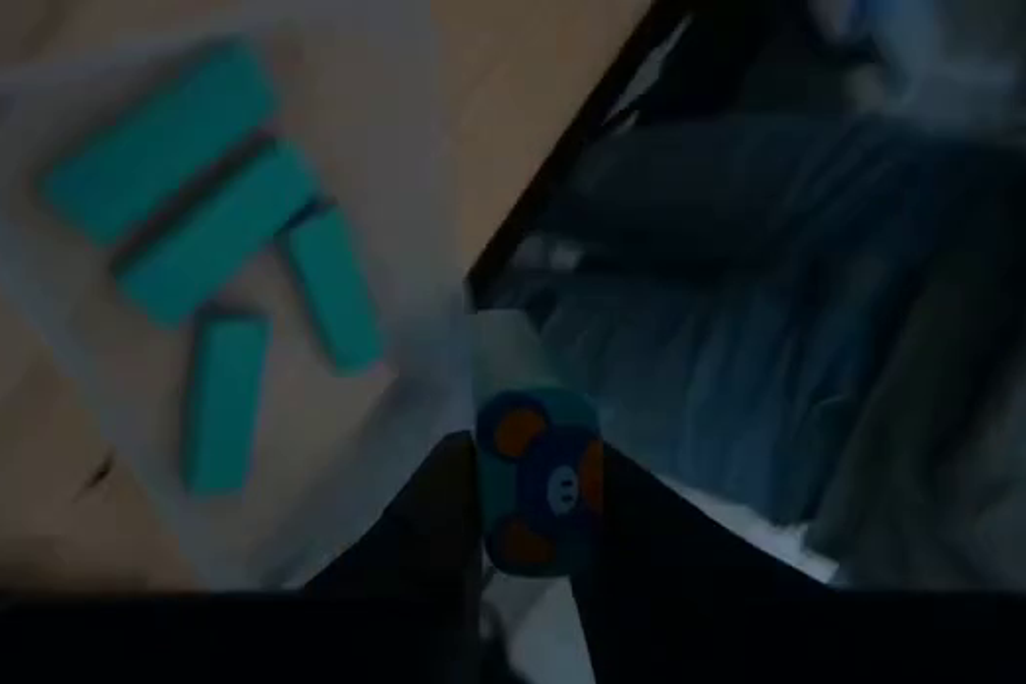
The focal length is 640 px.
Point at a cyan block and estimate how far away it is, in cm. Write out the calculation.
Pixel: (111, 185)
Endpoints: (67, 220), (257, 64)
Size in the image = sqrt((257 - 67)^2 + (220 - 64)^2) = 246 px
Physical size: about 7.9 cm
Distance from the camera = focal length * physical size / size in the image = 640 * 7.9 / 246 = 20.6 cm
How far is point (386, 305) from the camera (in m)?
0.31
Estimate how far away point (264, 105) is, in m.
0.22
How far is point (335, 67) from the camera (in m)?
0.24
